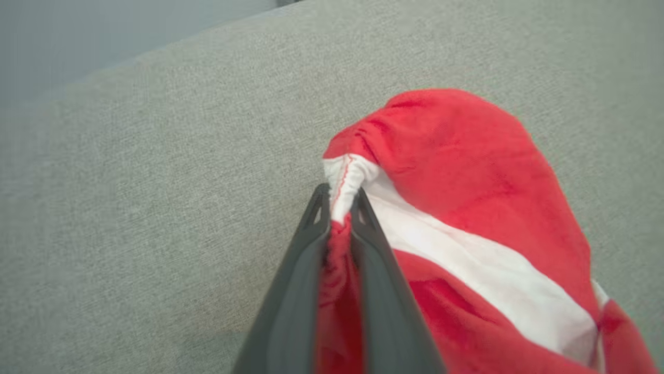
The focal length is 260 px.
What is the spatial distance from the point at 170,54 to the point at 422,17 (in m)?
0.230

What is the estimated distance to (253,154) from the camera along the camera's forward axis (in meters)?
0.180

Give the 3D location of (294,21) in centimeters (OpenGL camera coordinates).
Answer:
(-3.4, 14.7, -23.1)

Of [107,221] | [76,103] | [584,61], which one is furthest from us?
[584,61]

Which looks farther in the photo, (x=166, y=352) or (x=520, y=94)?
(x=520, y=94)

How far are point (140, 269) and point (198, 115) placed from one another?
114mm

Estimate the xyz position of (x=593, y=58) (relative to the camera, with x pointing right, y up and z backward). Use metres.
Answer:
(0.246, 0.114, -0.223)

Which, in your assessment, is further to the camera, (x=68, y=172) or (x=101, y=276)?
(x=68, y=172)

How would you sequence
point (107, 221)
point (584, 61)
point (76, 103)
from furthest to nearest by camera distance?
point (584, 61)
point (76, 103)
point (107, 221)

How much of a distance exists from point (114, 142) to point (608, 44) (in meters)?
0.451

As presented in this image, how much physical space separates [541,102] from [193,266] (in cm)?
28.8

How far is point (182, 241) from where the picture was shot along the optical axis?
16.0cm

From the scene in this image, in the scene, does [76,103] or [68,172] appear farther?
[76,103]

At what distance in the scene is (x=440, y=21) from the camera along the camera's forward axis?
0.755 ft

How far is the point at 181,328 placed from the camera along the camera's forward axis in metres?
0.146

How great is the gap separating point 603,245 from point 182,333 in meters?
0.286

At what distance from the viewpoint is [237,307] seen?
0.492 feet

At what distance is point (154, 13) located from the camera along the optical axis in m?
0.476

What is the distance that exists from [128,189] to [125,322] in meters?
0.085

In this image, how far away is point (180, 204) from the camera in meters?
0.167

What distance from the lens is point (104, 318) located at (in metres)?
0.146

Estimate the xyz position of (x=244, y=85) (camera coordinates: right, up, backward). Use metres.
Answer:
(-0.070, 0.076, -0.201)

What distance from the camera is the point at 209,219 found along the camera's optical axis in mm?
165
